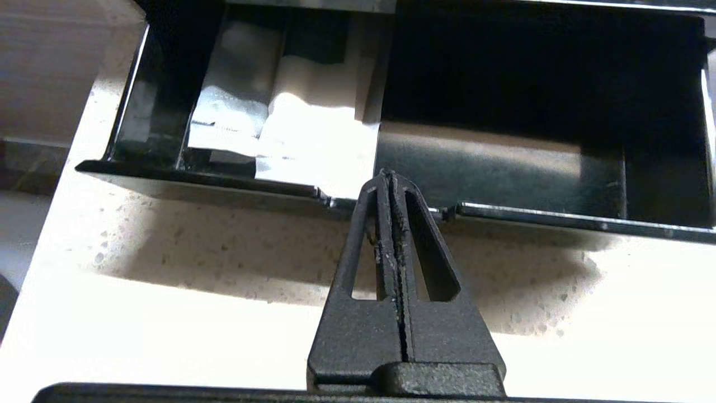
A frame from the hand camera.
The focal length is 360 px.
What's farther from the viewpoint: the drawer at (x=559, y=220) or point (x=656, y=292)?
Point (x=656, y=292).
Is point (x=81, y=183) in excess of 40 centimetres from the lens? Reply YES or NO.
NO.
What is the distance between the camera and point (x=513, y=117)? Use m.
Approx. 0.178 metres.
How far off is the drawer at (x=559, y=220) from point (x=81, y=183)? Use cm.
Approx. 22.5 centimetres.
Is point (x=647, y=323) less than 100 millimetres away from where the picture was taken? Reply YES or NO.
NO.
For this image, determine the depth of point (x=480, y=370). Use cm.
Approx. 6.5 centimetres.
